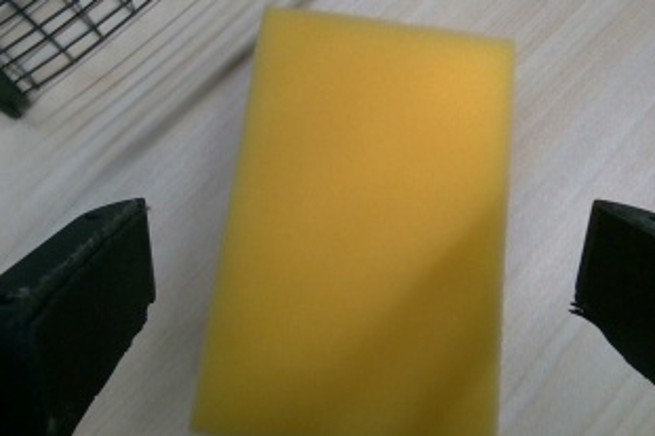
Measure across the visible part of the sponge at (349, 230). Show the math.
Real size ≈ 6.8 cm
Edge pixels: (228, 221), (501, 242)
Apparent size = √((501 - 228)² + (242 - 221)²) = 274 px
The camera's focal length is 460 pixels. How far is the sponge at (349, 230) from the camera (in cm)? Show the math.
Distance = focal length · real size / apparent size = 460 · 6.8 / 274 = 11.4 cm
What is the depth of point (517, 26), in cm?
15.7
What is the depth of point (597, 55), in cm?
15.6
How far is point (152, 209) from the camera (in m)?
0.141
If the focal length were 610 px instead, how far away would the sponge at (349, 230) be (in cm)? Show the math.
Distance = focal length · real size / apparent size = 610 · 6.8 / 274 = 15.1 cm
